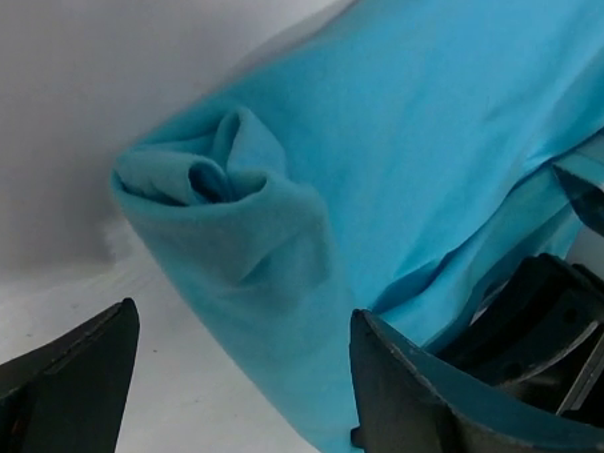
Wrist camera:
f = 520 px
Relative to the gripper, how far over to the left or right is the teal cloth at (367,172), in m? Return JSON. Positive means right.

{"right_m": 0.04}

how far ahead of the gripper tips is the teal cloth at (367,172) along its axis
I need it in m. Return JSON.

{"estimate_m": 0.06}

